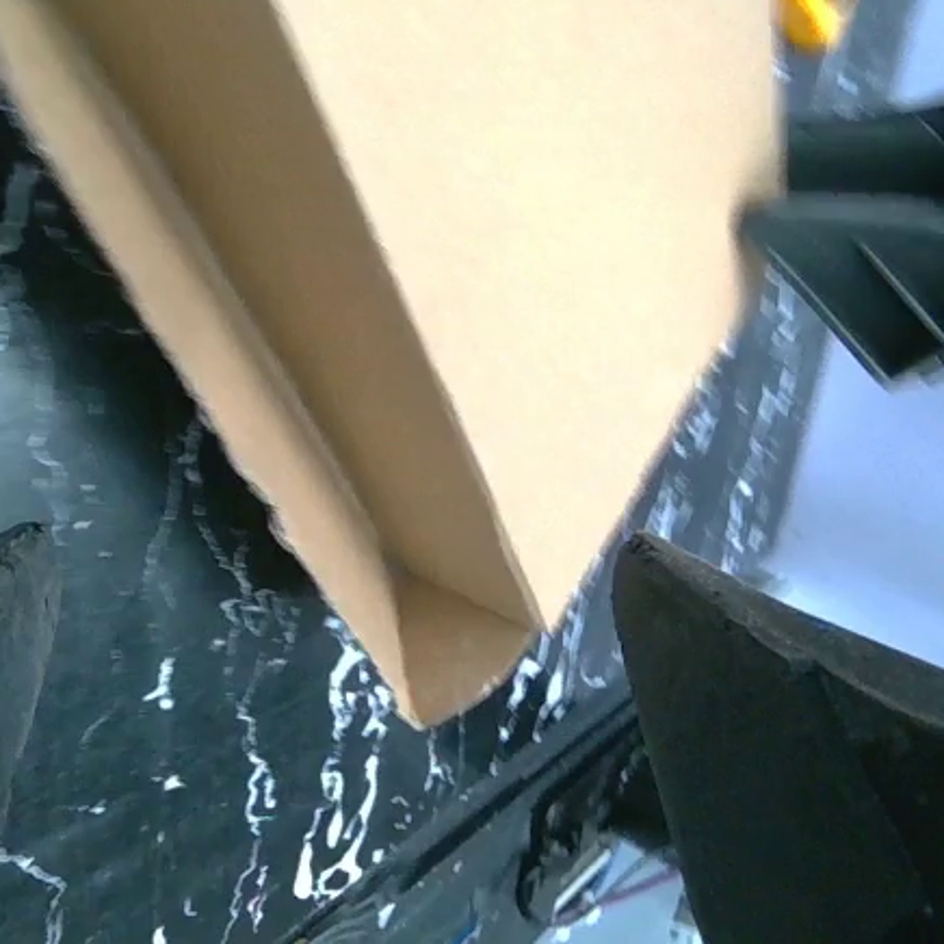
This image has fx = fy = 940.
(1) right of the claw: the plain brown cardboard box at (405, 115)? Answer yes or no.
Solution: Yes
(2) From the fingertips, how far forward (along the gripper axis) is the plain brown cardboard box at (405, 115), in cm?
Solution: 7.7
